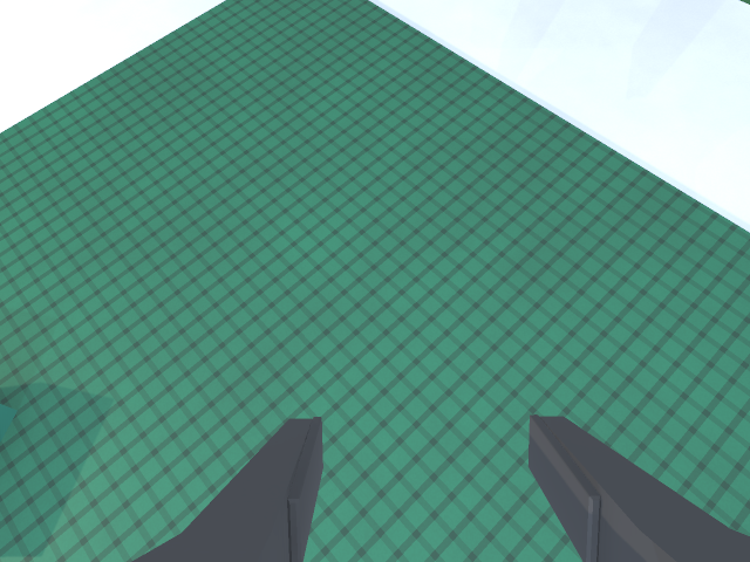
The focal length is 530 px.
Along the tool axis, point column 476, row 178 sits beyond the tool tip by 14 cm.
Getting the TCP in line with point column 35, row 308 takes 16 cm to the left and 1 cm up.
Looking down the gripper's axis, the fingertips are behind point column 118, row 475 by 7 cm.
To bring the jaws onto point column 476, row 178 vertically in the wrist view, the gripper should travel 7 cm up.
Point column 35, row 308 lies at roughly 24 cm from the camera.
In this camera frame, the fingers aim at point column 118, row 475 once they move down.
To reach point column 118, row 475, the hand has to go left.
